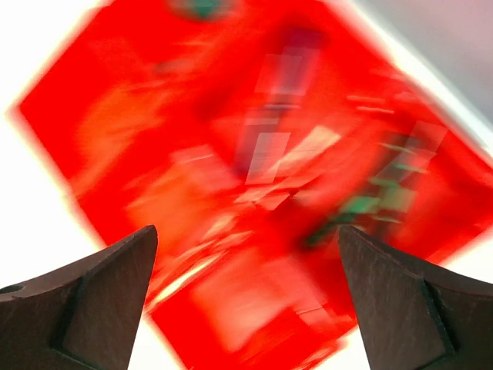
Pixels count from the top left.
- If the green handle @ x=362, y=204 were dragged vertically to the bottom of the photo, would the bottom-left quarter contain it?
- No.
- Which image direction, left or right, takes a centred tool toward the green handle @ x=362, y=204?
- Right.
